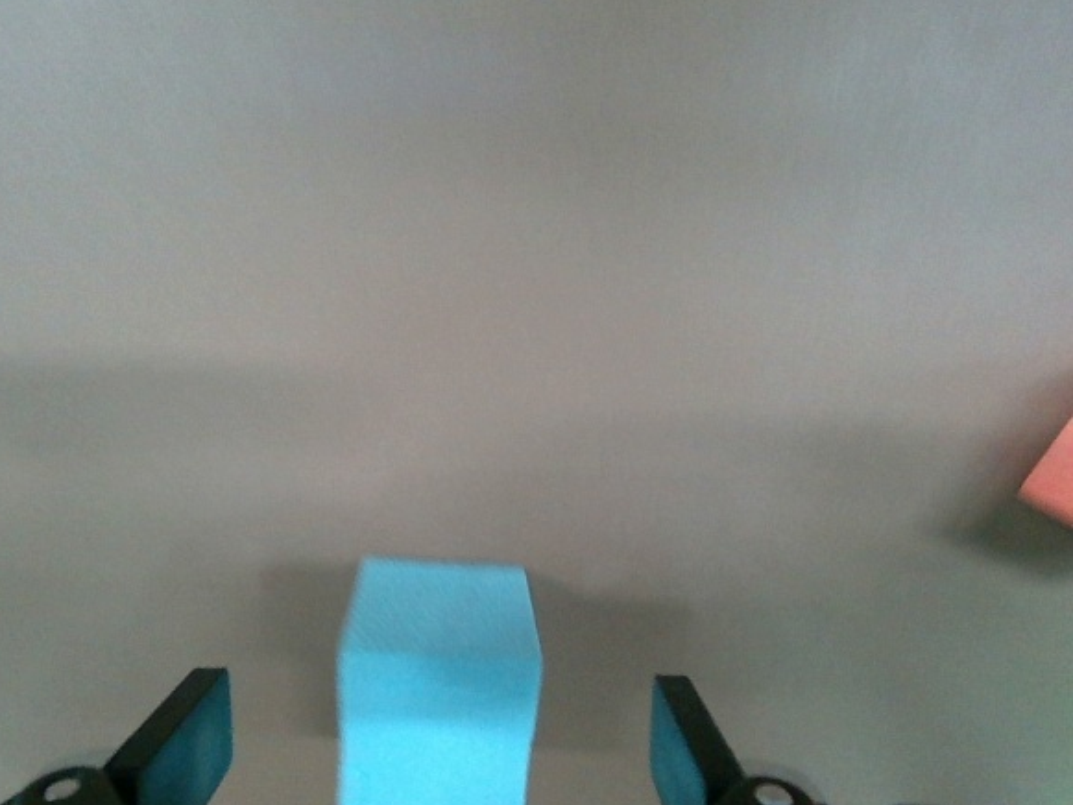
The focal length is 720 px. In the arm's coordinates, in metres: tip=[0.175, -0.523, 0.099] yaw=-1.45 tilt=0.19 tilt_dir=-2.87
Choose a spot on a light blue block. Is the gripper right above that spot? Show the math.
Light blue block: pixel (440, 689)
Where the gripper would land: (450, 530)
Error right in the image ~ -0.003 m
Error up in the image ~ -0.021 m
Image right, in the arm's axes = (cos(yaw), sin(yaw)) = (cos(-1.45), sin(-1.45)) = (0.121, -0.993)
Image up, in the arm's axes = (-sin(yaw), cos(yaw)) = (0.993, 0.121)
Move = error right * image right + error up * image up = -0.003 * (0.121, -0.993) + (-0.021) * (0.993, 0.121) = (-0.021, 0.000) m
Goal = tip + move = (0.175, -0.523) + (-0.021, 0.000) = (0.154, -0.523) m
Distance to move = sqrt((-0.021)**2 + 0.000**2) = 0.021 m
Lined up (within 0.02 m)? 0.021 >= 0.02, so no
